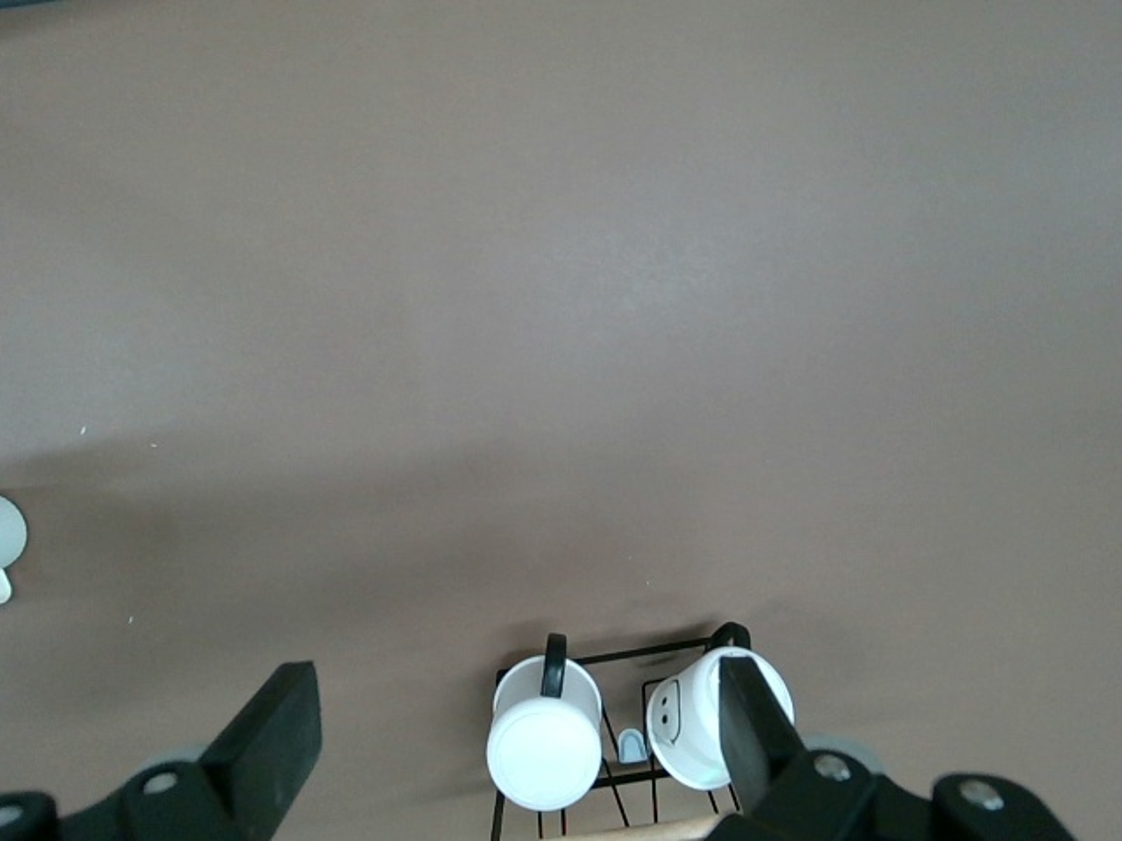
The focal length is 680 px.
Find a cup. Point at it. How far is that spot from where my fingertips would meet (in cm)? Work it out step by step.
Where the fingertips would meet: pixel (520, 670), depth: about 16.4 cm
Cup: pixel (544, 743), depth: about 51.6 cm
Forward = object depth - fingertip depth = 51.6 - 16.4 = 35.2 cm
Right of the fingertips: about -0.5 cm
Down from the fingertips: about 18.5 cm
Total distance = sqrt(forward^2 + right^2 + down^2) = sqrt(35.2^2 + (-0.5)^2 + 18.5^2) = 39.8 cm
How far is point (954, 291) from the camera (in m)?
0.62
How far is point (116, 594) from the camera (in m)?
0.65
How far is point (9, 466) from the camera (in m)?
0.63
